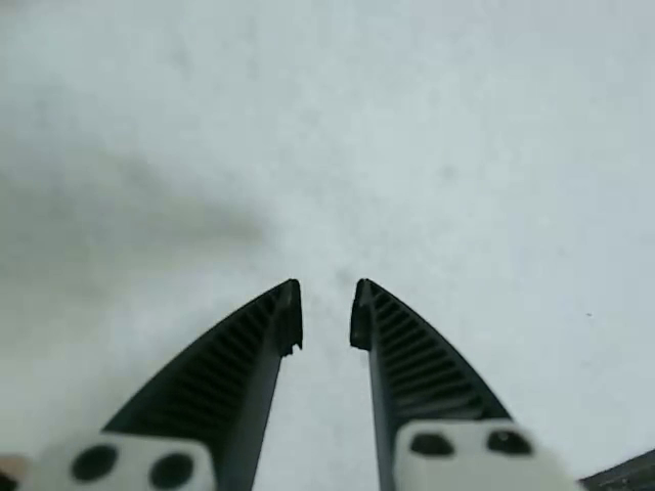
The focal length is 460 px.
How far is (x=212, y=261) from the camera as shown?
0.609 feet

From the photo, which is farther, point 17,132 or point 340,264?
point 340,264

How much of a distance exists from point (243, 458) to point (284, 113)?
12.9cm

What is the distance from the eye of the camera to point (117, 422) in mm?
81

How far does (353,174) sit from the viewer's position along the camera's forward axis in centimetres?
19.5

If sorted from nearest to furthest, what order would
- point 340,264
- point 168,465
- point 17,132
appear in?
1. point 168,465
2. point 17,132
3. point 340,264

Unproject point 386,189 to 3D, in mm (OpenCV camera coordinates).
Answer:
(21, -25, 202)

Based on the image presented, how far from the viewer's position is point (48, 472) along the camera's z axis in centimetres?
7.0

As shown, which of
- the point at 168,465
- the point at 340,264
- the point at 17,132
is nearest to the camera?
the point at 168,465

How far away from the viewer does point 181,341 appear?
192 millimetres

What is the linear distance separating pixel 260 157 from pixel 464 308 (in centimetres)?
12.4

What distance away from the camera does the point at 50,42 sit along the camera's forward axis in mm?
155

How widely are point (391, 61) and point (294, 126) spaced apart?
4.8 centimetres

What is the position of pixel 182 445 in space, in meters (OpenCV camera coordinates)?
(-0.026, 0.033, 0.076)

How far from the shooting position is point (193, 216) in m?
0.179

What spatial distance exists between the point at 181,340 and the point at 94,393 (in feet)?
0.127

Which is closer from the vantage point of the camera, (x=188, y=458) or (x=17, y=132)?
(x=188, y=458)

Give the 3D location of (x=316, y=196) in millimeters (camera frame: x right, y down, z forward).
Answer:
(-9, -20, 191)

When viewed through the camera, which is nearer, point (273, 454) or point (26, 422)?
point (26, 422)

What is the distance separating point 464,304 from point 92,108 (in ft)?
0.590

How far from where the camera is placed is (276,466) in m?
0.220

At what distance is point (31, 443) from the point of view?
0.602 ft

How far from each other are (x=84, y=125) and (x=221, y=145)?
47 millimetres
